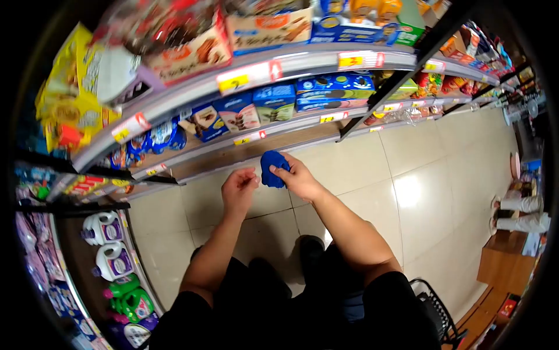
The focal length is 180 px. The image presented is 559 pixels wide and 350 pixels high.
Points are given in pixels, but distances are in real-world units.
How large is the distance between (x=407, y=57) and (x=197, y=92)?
1.269 feet

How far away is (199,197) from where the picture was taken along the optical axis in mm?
901

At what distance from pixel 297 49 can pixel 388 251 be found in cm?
44.3

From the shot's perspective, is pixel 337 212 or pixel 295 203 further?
pixel 295 203

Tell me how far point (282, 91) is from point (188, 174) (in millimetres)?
703

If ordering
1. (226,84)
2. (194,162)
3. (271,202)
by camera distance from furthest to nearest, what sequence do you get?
(271,202)
(194,162)
(226,84)

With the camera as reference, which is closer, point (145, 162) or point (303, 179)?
point (303, 179)

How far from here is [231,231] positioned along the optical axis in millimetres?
420

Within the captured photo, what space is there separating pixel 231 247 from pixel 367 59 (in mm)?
521

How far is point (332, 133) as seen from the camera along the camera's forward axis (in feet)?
2.681

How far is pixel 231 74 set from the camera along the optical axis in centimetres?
22.0

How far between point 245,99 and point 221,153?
1.592ft

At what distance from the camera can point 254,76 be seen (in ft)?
0.761

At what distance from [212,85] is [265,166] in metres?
0.265

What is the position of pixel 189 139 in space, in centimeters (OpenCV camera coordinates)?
(-28.6, -9.9, 47.9)

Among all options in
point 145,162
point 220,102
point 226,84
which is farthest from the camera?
point 145,162

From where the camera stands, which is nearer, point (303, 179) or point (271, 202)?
point (303, 179)

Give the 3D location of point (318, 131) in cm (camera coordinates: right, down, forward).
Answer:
(15.7, -18.5, 79.0)

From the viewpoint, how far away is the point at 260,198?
2.959ft

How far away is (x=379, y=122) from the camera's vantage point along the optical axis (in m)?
0.800

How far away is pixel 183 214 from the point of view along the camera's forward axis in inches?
34.79

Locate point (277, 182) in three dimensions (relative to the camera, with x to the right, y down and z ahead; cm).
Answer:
(-1.7, 2.8, 45.9)

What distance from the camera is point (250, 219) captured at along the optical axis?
0.888 metres
